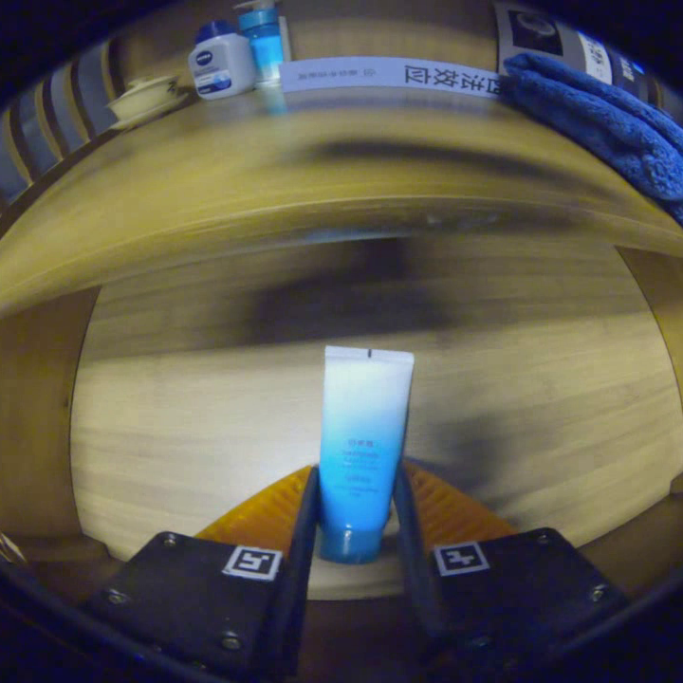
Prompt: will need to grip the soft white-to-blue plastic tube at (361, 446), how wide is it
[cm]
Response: It's about 3.4 centimetres across.

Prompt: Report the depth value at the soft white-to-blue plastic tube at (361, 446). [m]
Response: It's about 0.123 metres away.

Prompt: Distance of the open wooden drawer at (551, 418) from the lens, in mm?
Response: I'd estimate 152 millimetres.

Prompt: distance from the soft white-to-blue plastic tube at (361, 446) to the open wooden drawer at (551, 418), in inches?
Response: approx 4.5 inches

